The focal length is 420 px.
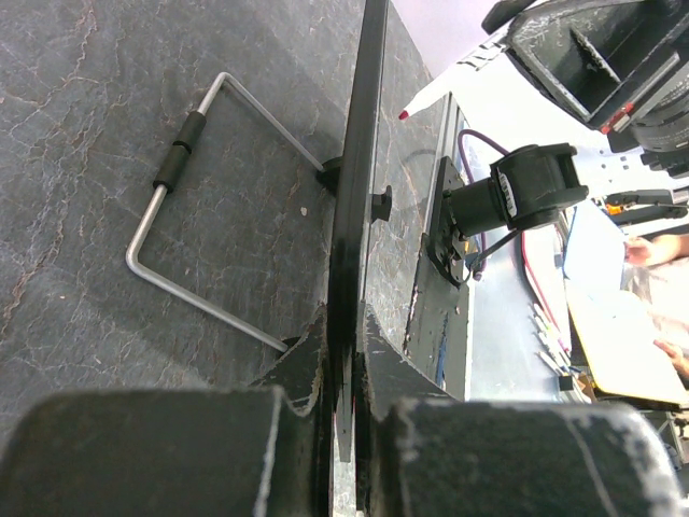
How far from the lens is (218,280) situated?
0.751 feet

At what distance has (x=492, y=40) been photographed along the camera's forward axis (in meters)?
0.200

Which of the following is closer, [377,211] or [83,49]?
[83,49]

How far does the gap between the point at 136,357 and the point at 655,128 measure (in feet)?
1.130

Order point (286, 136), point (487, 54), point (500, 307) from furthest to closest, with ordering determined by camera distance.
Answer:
point (500, 307) > point (286, 136) > point (487, 54)

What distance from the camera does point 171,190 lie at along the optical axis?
21.6cm

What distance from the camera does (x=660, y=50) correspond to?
215 mm

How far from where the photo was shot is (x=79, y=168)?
18.4 cm

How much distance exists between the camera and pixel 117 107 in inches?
8.15

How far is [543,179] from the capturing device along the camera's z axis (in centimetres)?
44.5

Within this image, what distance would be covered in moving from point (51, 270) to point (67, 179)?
0.041 metres

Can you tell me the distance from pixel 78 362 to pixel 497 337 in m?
0.533

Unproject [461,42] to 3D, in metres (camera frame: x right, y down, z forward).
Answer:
(0.175, -0.344, 0.665)

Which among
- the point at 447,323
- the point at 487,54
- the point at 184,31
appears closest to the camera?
the point at 487,54

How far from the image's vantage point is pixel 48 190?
17.2 centimetres

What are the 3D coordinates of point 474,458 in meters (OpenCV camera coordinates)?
(0.011, 0.018, 0.038)

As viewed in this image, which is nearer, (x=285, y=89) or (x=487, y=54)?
(x=487, y=54)

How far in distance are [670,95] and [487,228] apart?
27.3 centimetres

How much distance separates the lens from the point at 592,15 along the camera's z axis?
20.2cm

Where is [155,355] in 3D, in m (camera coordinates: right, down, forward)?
(-0.088, 0.044, 0.190)

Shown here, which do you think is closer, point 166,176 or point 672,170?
point 166,176

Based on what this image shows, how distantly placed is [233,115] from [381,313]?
0.627ft

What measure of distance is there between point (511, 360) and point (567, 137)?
1.513 ft
